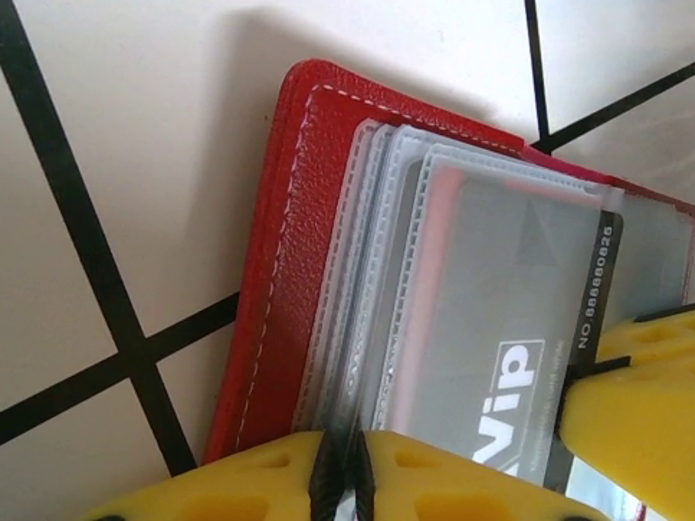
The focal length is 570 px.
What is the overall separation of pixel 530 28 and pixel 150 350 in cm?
10.0

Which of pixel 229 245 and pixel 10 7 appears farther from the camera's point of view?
pixel 229 245

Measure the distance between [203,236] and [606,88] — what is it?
0.373 ft

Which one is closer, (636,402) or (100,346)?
(100,346)

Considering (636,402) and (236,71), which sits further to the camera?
(636,402)

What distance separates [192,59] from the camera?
76 mm

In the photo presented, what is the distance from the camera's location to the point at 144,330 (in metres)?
0.078

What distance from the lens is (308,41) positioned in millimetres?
87

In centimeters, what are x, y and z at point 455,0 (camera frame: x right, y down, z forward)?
(2.0, -4.9, 10.5)

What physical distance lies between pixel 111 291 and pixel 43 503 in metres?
0.029

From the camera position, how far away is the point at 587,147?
0.142 metres

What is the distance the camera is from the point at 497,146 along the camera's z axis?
4.23 inches

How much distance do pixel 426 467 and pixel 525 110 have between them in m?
0.082

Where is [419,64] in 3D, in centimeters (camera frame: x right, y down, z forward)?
(1.3, -3.5, 10.2)

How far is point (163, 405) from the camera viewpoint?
8.1 centimetres

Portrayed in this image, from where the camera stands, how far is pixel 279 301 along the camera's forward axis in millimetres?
80

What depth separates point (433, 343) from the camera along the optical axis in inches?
3.85

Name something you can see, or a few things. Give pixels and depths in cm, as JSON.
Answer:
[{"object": "grey credit card", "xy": [498, 331], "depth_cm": 10.8}]
